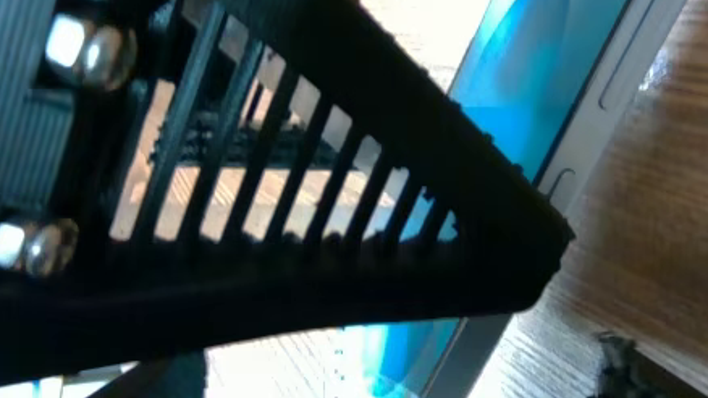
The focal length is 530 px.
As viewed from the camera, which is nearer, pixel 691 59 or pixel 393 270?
pixel 393 270

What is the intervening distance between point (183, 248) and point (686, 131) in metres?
0.123

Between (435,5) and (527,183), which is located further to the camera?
(435,5)

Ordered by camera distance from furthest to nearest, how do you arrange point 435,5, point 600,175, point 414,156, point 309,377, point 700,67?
point 309,377, point 435,5, point 600,175, point 700,67, point 414,156

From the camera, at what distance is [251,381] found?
32.9 centimetres

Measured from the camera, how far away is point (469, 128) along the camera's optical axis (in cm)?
6.4

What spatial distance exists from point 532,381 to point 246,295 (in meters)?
0.125

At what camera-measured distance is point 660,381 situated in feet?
0.239

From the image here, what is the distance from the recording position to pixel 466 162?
0.065 metres

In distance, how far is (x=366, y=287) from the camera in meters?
0.070

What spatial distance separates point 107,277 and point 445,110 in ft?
0.141

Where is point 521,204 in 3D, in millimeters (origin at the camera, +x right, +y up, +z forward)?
(23, -1, 69)

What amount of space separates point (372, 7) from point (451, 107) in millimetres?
205

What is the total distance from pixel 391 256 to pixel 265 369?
0.267 metres

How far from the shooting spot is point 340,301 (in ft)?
0.230

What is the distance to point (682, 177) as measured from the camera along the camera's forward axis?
12.6cm

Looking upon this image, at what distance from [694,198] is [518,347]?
0.235ft

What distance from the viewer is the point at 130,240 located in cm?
6.7

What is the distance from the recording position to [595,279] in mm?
144

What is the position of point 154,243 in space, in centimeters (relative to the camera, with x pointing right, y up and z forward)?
(-2.4, -0.5, 6.7)

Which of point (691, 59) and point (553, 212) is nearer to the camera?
point (553, 212)

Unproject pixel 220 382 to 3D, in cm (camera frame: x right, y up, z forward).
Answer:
(-8.9, -12.4, 37.0)

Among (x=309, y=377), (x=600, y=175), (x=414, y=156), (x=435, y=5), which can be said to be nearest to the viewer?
(x=414, y=156)
